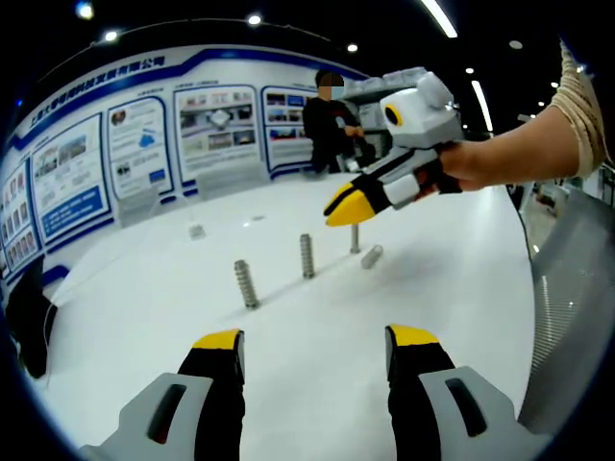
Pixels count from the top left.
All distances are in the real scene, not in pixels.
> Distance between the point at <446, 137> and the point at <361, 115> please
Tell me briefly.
Close to 296.2 centimetres.
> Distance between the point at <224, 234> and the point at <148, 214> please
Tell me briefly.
Close to 160.8 centimetres.
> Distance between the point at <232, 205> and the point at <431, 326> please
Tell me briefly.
Close to 76.0 centimetres.
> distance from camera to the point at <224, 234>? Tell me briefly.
Roughly 43.9 centimetres.
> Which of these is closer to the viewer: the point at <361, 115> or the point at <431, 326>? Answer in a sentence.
Pretty sure it's the point at <431, 326>.
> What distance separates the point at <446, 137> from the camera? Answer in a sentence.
Its depth is about 15.2 centimetres.
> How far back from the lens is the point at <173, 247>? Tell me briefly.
Estimated at 39.8 centimetres.
